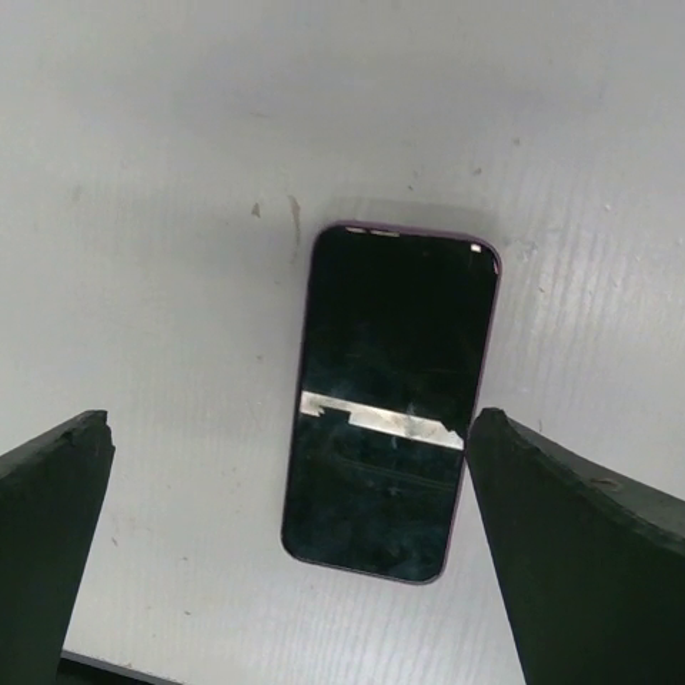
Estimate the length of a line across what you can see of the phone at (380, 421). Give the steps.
True size ≈ 14.6 cm
Edges: (356, 573), (411, 232)
Size in pixels = √((411 - 356)² + (573 - 232)²) = 345 px
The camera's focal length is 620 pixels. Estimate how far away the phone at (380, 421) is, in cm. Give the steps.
Distance from the camera = focal length × true size / size in pixels = 620 × 14.6 / 345 = 26.2 cm
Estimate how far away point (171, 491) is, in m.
0.283
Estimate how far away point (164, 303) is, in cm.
26.4
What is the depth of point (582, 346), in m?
0.234
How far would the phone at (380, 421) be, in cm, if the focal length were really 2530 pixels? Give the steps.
Distance from the camera = focal length × true size / size in pixels = 2530 × 14.6 / 345 = 107.1 cm
